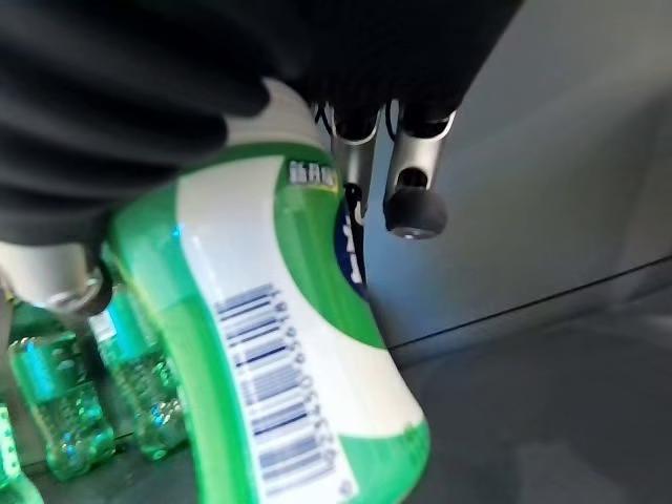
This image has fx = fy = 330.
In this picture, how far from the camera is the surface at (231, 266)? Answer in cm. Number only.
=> 6.5
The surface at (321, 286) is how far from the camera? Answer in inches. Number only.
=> 2.7
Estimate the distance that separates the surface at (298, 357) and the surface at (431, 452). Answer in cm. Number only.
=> 22.6
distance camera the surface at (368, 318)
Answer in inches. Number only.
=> 2.9
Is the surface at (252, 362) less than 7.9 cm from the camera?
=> yes
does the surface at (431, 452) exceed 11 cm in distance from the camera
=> yes
